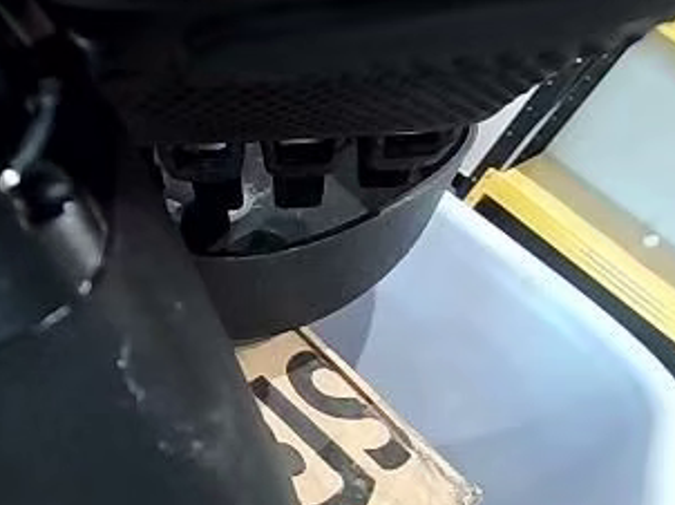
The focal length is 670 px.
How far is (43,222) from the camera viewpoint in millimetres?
53

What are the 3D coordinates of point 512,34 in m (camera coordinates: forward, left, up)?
(0.060, -0.013, 0.017)

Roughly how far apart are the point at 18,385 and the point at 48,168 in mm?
18

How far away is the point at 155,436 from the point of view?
0.197 ft

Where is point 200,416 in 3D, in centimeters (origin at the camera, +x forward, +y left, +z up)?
(6.4, 1.3, -1.6)

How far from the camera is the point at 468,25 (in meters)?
0.059

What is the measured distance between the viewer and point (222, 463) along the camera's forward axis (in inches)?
2.59

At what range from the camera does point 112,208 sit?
0.193ft

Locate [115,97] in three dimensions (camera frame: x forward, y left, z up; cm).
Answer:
(6.3, 2.0, 1.4)

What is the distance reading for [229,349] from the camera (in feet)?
0.235

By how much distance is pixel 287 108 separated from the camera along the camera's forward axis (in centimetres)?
6.7

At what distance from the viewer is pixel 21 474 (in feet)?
0.181

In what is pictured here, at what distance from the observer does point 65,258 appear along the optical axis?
0.178ft
